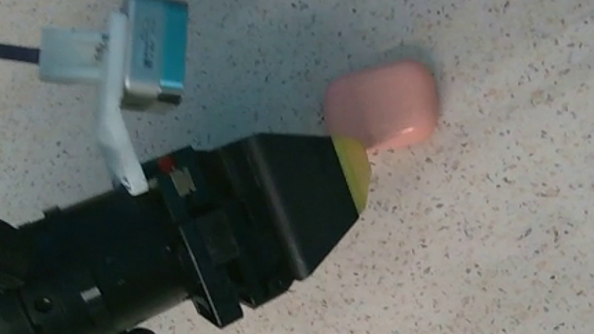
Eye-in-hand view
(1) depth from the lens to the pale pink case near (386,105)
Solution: Roughly 27.4 centimeters.
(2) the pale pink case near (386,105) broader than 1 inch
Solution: Yes.
